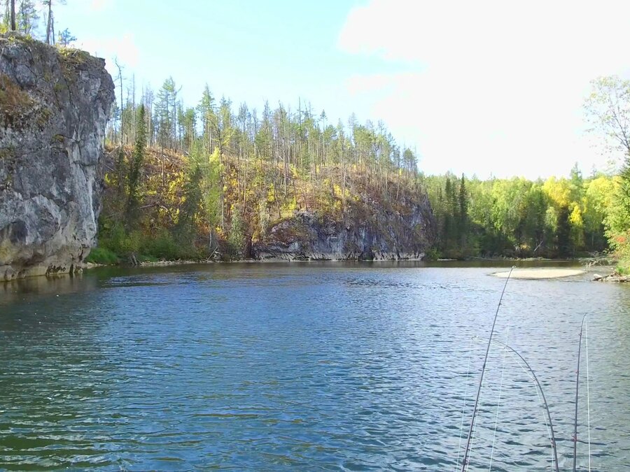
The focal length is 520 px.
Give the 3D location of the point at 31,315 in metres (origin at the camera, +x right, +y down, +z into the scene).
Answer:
(-15.25, 4.26, 26.93)

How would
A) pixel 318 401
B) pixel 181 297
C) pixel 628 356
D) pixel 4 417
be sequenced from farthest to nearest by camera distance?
pixel 181 297
pixel 628 356
pixel 318 401
pixel 4 417

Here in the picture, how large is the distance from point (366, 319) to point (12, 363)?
708 inches

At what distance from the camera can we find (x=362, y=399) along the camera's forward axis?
48.4 feet

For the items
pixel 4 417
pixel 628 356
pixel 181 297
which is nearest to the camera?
pixel 4 417

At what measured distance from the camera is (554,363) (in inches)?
767

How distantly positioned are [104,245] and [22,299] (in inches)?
1765

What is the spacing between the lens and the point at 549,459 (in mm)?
10995

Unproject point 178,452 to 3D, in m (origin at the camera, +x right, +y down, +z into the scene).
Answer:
(-2.86, 4.53, 10.71)

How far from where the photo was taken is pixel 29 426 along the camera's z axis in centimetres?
1169

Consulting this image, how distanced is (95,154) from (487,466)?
56577 millimetres

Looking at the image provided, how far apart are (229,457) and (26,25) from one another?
72.2 m

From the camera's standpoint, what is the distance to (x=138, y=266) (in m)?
74.4

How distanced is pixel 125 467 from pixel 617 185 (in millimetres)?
67600

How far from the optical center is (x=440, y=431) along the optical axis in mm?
12417

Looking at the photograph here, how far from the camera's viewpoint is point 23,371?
16223mm

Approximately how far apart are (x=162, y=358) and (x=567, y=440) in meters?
13.0

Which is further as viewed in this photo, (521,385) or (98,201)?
(98,201)

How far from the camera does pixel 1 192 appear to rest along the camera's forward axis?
133 feet

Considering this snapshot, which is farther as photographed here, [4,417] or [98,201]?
[98,201]

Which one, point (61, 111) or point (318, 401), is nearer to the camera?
point (318, 401)

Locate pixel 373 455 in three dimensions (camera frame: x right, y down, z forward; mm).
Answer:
(1198, 4571, 10949)

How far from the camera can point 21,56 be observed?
161 ft
